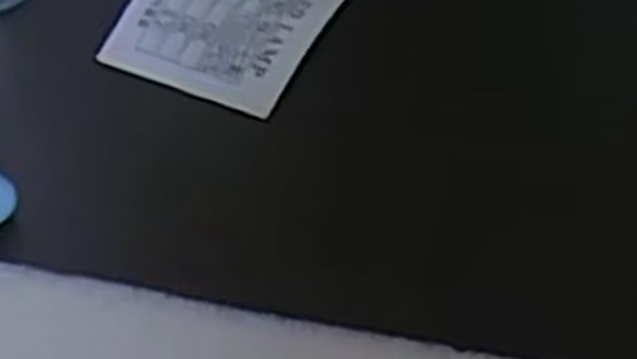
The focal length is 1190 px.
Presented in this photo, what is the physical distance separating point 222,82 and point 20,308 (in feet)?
0.266

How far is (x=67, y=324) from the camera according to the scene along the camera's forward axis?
20.7cm

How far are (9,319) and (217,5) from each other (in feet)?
0.342

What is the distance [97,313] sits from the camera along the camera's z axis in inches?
8.26

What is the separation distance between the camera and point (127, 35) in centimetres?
27.4

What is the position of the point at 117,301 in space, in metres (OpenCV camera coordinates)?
(-0.036, 0.022, 0.212)

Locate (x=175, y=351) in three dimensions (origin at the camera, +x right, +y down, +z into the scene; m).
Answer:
(-0.025, 0.030, 0.208)

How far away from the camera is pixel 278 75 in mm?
271

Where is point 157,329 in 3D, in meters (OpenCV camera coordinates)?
(-0.028, 0.027, 0.209)

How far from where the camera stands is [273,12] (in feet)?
0.922

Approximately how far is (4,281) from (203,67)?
0.259 feet

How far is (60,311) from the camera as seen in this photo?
0.686 ft

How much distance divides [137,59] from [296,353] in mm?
92

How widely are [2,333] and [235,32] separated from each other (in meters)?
0.101

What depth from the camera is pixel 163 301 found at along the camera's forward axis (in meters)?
0.213

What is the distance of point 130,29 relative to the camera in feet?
0.904

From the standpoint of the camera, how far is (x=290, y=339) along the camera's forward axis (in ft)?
0.694
